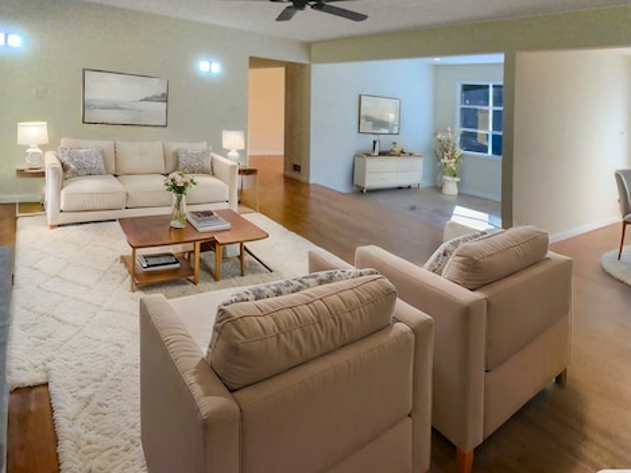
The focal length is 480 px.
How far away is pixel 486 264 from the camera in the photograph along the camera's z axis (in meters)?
1.97

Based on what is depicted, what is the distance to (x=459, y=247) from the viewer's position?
2095 millimetres

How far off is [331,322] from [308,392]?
22 centimetres

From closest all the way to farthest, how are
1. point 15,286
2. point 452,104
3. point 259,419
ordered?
point 259,419 → point 15,286 → point 452,104

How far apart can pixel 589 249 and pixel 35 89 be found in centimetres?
702

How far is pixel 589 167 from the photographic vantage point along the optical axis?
6.35m

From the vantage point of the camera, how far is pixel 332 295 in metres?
1.50

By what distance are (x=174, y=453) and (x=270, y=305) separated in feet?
1.67

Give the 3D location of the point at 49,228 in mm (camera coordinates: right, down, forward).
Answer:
(-2870, -84, 5192)

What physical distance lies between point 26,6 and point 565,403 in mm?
6938

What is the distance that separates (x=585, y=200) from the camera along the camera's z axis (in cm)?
634

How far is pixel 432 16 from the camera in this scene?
5.44 m

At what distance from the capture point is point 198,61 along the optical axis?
24.0ft

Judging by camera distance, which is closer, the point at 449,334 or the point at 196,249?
the point at 449,334

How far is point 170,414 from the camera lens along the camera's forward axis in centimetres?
140

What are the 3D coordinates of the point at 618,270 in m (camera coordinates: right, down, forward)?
(2.94, 0.33, 4.67)

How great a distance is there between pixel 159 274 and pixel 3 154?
3697 mm

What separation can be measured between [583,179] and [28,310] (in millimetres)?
6301

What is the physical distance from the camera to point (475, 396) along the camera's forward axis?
74.4 inches

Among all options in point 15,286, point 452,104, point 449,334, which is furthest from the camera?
point 452,104

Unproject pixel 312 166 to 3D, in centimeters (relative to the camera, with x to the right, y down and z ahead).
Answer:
(-6, -131, 905)

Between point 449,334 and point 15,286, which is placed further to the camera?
point 15,286
